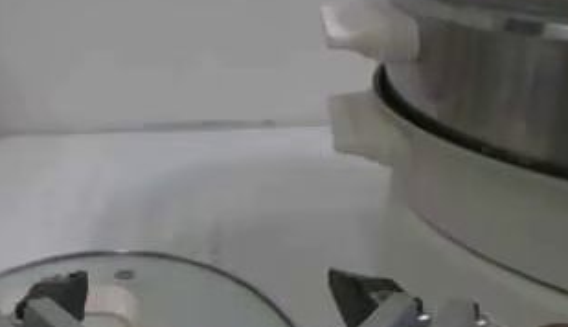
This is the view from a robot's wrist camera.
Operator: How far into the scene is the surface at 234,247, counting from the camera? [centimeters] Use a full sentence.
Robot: In this image, the depth of the surface at 234,247 is roughly 48.6cm.
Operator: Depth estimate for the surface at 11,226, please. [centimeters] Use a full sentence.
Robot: The surface at 11,226 appears at a camera distance of 50.6cm.
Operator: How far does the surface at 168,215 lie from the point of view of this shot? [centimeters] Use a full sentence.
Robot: From where the picture was taken, the surface at 168,215 is about 52.9cm away.
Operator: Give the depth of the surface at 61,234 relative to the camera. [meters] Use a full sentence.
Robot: From the lens, the surface at 61,234 is about 0.496m away.
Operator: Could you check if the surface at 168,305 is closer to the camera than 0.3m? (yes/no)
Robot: No.
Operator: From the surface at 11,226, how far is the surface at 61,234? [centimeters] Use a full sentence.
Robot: The surface at 11,226 and the surface at 61,234 sit about 5.2cm from each other.
